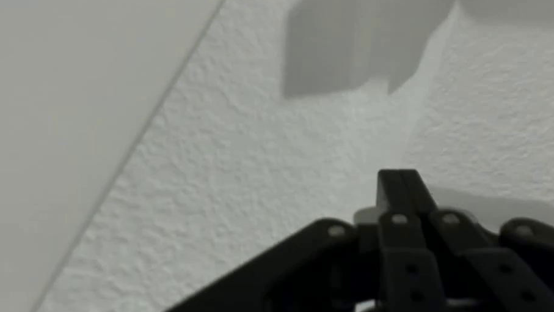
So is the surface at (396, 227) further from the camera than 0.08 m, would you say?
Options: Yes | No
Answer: Yes
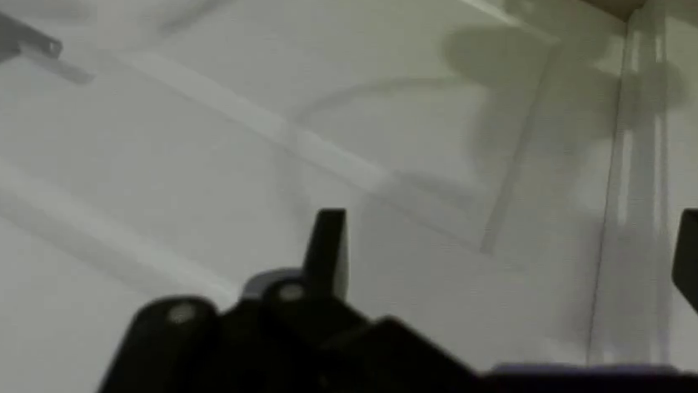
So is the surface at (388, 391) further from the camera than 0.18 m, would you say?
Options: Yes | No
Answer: No
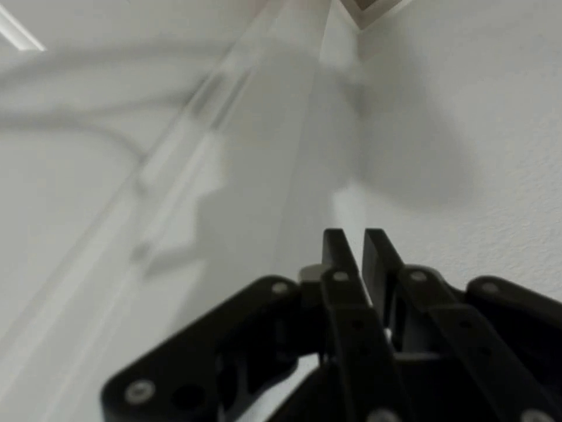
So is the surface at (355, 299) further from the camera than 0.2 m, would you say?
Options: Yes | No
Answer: No
